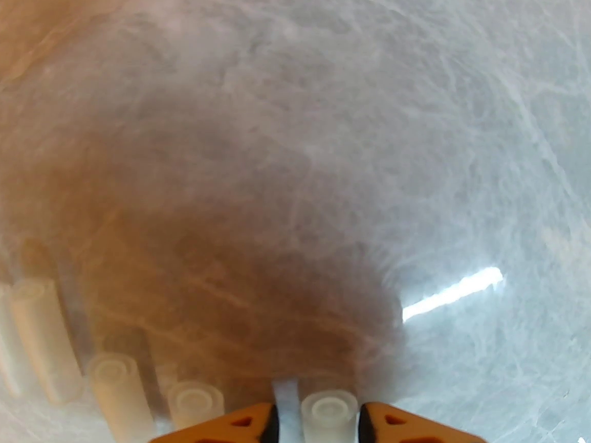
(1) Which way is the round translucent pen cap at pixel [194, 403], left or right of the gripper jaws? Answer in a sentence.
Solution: From the hand's current position, the round translucent pen cap at pixel [194, 403] is to the left.
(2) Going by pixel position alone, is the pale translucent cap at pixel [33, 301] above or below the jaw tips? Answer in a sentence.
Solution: The pale translucent cap at pixel [33, 301] appears above the jaw tips in the frame.
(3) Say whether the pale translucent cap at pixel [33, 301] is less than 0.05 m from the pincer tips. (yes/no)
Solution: No
